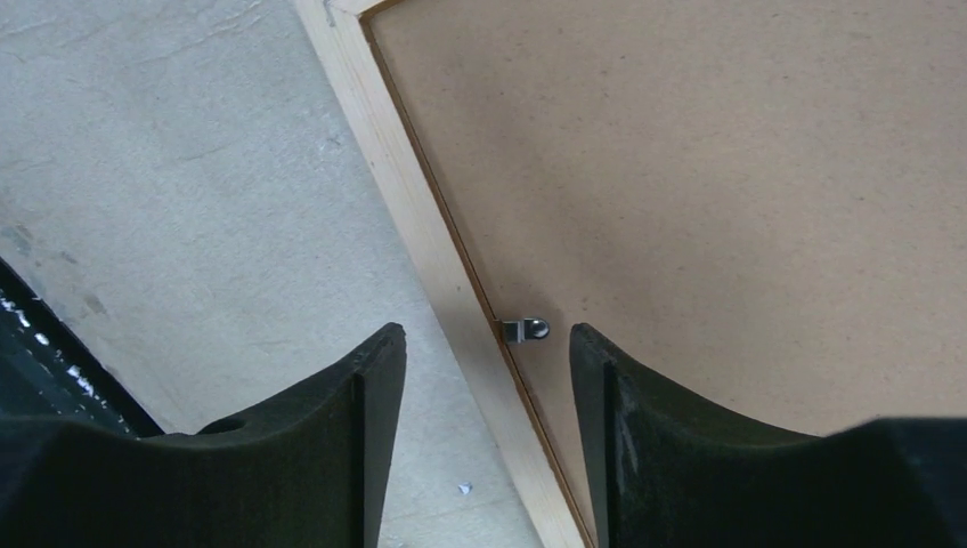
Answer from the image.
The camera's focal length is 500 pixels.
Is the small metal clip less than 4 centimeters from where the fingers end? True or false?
true
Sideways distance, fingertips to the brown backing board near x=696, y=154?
My estimate is 6.3 centimeters to the right.
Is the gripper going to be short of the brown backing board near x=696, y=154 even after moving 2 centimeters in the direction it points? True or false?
true
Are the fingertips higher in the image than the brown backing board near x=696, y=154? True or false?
False.
